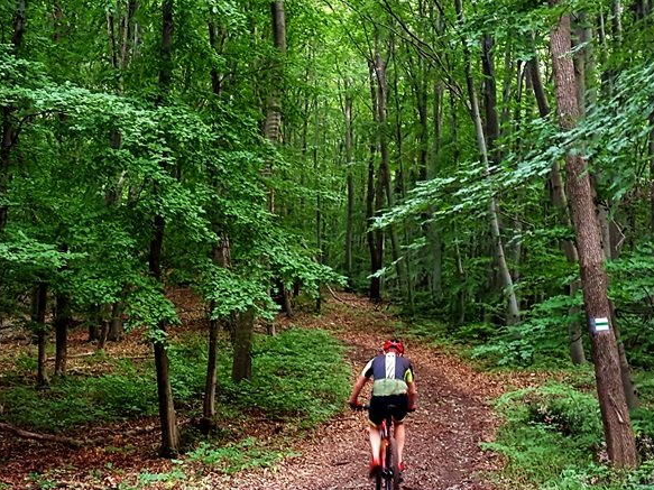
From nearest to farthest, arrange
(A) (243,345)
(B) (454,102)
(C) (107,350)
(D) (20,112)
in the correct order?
(D) (20,112), (A) (243,345), (C) (107,350), (B) (454,102)

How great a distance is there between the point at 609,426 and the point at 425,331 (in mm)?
18188

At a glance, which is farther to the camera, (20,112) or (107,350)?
(107,350)

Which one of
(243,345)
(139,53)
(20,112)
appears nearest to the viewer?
(20,112)

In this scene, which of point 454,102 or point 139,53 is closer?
point 139,53

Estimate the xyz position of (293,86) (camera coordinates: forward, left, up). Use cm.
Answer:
(1543, 81, 335)

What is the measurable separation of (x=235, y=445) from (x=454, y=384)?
8120 millimetres

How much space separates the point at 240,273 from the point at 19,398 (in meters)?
6.41

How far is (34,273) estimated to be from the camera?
35.6ft

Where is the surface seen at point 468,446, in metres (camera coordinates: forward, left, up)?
(12.30, -2.36, -3.49)

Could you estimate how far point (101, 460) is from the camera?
1184cm

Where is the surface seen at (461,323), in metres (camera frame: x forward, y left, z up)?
(27.47, -4.94, -3.05)

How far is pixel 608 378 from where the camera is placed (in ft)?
29.4

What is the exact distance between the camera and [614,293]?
10023 millimetres

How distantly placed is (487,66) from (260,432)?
45.5ft

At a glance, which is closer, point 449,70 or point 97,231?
point 97,231

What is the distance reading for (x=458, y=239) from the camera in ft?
76.1

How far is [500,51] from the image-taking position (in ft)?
56.1

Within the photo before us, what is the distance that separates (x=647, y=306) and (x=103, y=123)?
935 cm

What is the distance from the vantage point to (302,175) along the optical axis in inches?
788

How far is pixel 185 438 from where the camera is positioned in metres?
13.0

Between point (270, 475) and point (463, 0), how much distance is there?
16.4 meters

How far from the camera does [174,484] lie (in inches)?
401
